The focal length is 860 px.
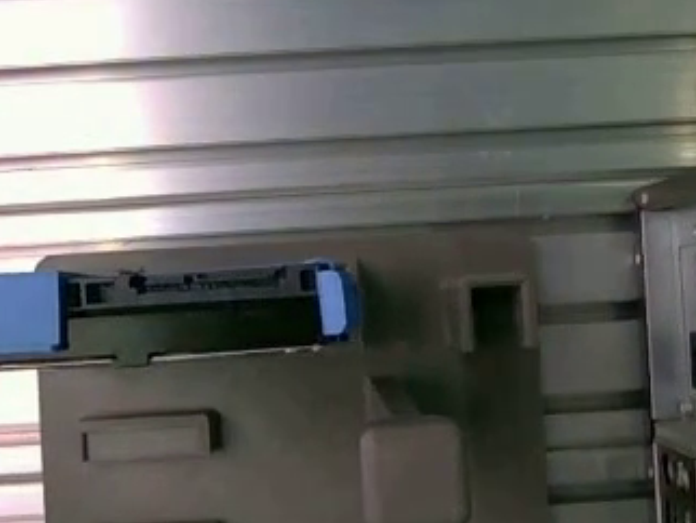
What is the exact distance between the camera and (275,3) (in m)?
0.385

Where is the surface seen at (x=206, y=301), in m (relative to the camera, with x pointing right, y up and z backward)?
(-0.037, -0.010, -0.223)

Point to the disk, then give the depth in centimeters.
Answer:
(169, 316), 22.5 centimeters

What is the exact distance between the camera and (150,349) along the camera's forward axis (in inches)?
8.77

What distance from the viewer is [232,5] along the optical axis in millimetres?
384

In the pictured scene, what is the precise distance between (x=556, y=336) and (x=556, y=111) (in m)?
0.101

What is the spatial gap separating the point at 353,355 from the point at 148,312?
0.161 metres

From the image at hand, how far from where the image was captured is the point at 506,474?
0.373 m

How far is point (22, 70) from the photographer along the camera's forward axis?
38.2cm

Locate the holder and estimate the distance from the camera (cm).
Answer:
(299,483), 37.0 cm

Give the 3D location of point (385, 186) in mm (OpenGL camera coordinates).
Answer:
(17, 33, -383)

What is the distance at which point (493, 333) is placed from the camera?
14.34 inches

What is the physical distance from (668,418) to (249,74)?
23.8cm

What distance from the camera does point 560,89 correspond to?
38.6 cm

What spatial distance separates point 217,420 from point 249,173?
4.30 inches

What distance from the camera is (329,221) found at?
15.03 inches
